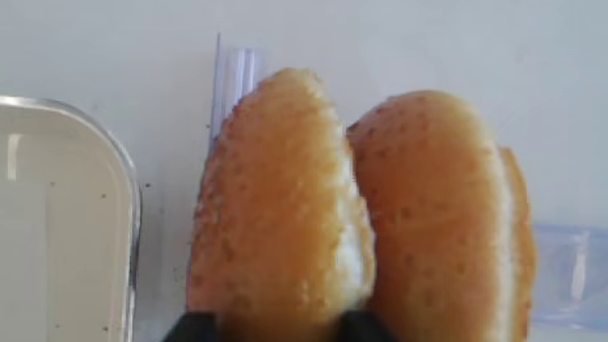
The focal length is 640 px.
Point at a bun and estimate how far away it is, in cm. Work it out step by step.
Pixel: (282, 254)
Opposite edges: (190, 266), (371, 285)
Size in the image = sqrt((371 - 190)^2 + (285 - 266)^2) = 182 px
True size: about 3.4 cm
Depth = focal length * true size / size in the image = 640 * 3.4 / 182 = 12.0 cm
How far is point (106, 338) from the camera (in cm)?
21.4
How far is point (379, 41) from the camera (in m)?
0.204
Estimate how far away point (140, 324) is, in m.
0.213
